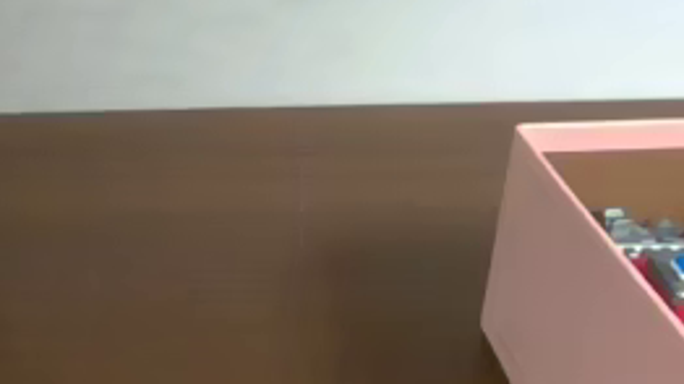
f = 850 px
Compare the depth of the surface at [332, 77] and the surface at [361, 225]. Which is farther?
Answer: surface at [332, 77]
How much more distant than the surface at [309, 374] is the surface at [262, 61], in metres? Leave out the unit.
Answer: 0.243
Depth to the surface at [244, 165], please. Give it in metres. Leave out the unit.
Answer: 0.549
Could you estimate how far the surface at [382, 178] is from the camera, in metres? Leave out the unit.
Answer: 0.543
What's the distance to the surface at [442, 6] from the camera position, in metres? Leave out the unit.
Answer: 0.618
